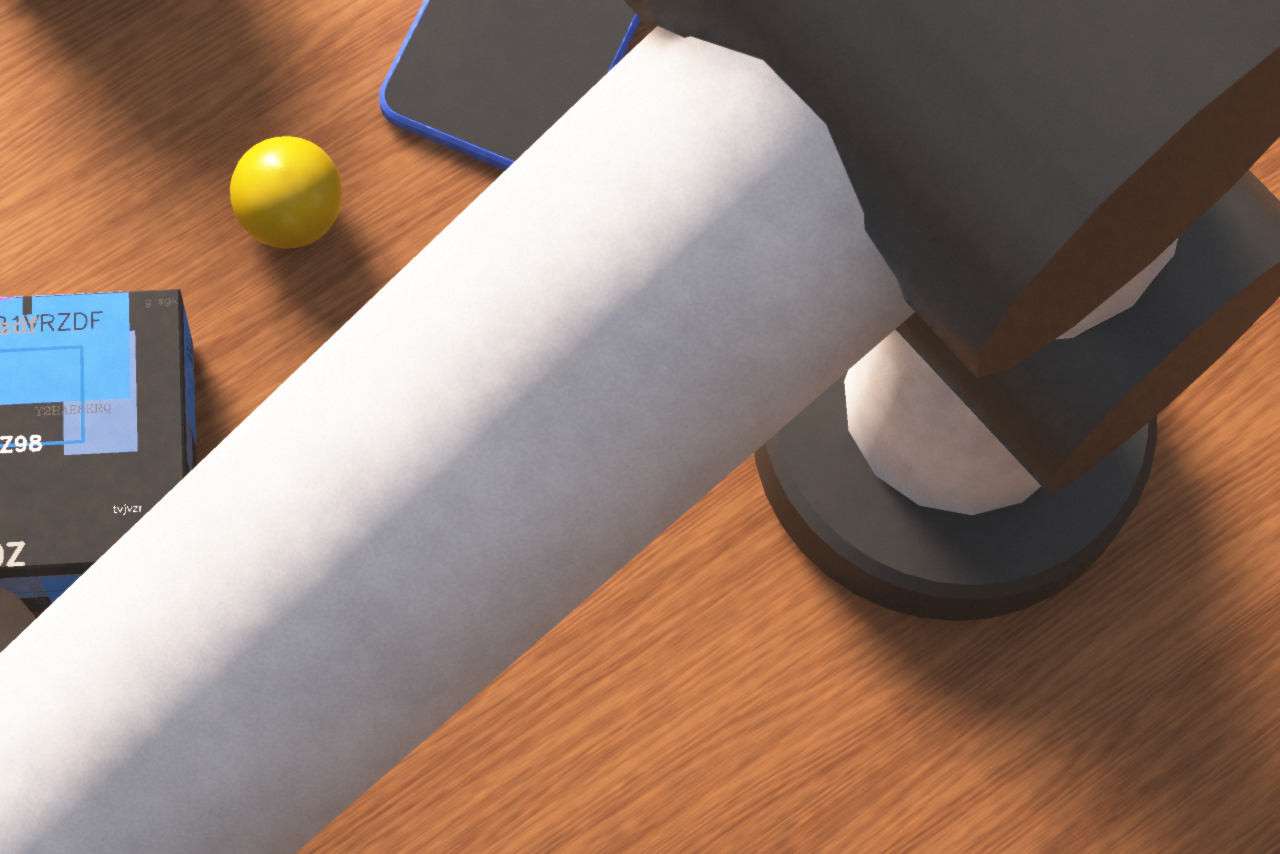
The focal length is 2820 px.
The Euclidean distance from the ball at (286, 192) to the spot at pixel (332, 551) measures forty-one centimetres.
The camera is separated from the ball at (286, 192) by ninety-eight centimetres.
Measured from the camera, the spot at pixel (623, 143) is fifty-seven centimetres away.
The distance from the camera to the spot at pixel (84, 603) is sixty-three centimetres.
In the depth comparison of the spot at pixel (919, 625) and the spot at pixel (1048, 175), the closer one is the spot at pixel (1048, 175).
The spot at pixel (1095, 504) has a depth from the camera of ninety-seven centimetres.
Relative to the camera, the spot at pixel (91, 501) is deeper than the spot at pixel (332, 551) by thirty-three centimetres.
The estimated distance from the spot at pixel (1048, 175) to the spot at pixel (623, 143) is nine centimetres.
